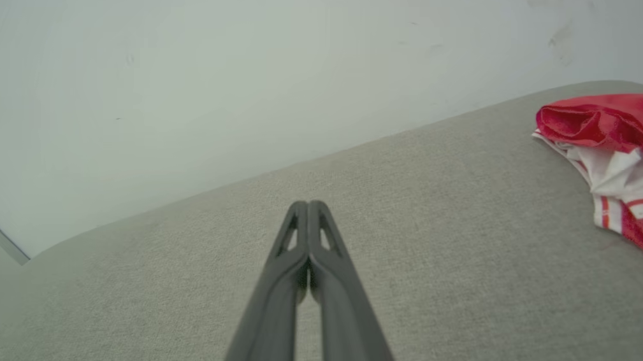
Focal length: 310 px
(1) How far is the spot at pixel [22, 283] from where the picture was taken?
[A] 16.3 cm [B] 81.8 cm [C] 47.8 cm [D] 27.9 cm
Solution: [C]
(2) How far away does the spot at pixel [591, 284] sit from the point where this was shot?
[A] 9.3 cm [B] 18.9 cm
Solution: [B]
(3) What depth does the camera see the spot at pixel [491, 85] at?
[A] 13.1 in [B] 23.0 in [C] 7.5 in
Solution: [B]
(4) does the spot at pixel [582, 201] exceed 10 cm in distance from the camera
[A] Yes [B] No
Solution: [A]
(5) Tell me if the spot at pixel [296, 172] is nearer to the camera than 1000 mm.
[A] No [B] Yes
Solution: [B]
